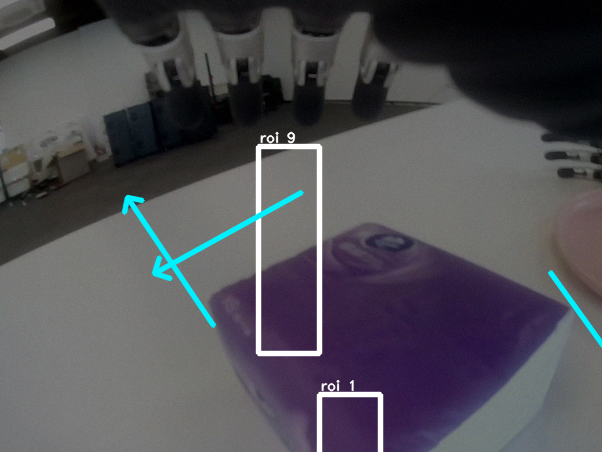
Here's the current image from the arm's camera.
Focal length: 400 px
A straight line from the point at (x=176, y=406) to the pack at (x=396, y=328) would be 14.0 centimeters long.
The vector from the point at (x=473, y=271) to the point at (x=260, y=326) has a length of 8.4 centimeters.
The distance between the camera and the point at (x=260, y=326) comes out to 14.1 centimeters.
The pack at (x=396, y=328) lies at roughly 12.3 centimeters from the camera.
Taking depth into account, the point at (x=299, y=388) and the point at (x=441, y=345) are 4.5 centimeters apart.
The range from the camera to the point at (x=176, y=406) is 19.4 centimeters.
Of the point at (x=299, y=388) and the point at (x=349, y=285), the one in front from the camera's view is the point at (x=299, y=388).
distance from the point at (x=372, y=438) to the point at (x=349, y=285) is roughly 7.1 centimeters
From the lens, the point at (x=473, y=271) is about 14.1 centimeters away.
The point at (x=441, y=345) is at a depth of 11.1 centimeters.
